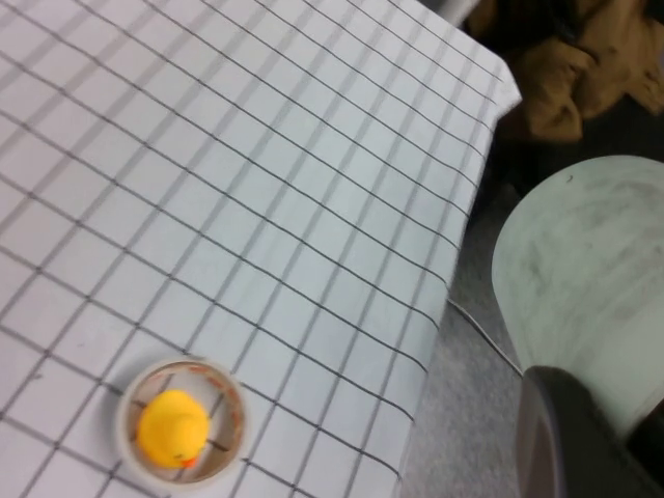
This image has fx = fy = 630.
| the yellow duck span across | 4.2 cm |
